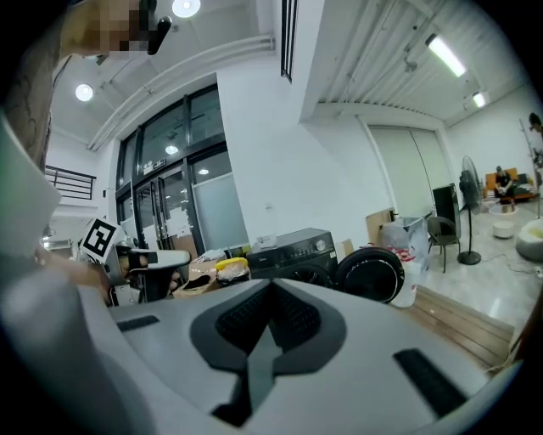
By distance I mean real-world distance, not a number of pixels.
Between the spot at pixel (389,227) and the spot at pixel (296,97), the distance is 221 cm.
The camera's distance to the spot at pixel (296,97) comes out to 139 cm.
The spot at pixel (342,249) and the spot at pixel (260,129) sit about 199 cm from each other.
